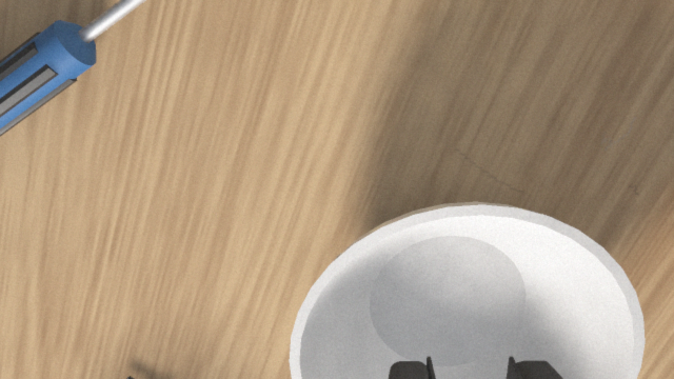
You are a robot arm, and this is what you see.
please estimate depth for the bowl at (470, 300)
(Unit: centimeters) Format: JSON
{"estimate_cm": 18.8}

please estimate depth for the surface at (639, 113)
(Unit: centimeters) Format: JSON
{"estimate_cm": 16.6}

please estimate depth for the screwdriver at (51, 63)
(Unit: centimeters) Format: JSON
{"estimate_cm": 14.9}

